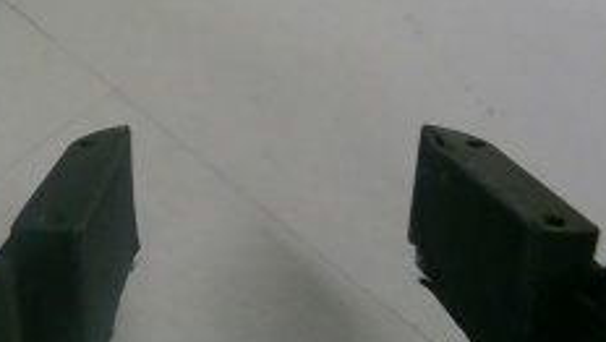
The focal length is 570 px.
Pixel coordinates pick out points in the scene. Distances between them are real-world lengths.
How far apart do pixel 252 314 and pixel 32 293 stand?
0.068m

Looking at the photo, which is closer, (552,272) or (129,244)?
(552,272)

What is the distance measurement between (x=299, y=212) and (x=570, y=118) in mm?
90

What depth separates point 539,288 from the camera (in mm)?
74

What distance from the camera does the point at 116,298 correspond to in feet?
0.282

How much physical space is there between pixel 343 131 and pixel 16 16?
104mm

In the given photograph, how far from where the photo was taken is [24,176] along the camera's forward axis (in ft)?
0.443

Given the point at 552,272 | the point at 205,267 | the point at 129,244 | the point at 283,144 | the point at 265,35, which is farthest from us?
the point at 265,35

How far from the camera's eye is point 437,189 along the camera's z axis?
94 millimetres

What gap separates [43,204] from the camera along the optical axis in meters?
0.071

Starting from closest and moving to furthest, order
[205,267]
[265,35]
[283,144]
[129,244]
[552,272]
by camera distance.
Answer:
[552,272] → [129,244] → [205,267] → [283,144] → [265,35]

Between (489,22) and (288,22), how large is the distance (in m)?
0.068

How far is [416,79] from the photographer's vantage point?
17.6 centimetres

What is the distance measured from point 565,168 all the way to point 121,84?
126mm

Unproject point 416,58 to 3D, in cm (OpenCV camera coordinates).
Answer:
(3.4, -3.5, 18.0)

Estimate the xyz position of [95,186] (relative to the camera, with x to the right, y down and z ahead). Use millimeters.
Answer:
(-29, 2, 76)

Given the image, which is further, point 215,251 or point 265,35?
point 265,35

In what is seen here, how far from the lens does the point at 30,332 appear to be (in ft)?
0.225

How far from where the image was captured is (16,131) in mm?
141

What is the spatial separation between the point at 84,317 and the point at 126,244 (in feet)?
0.080

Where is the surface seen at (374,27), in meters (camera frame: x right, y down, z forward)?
(0.022, -0.046, 0.185)

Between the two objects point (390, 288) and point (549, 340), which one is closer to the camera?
point (549, 340)

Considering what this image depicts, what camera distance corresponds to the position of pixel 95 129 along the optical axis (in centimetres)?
14.6
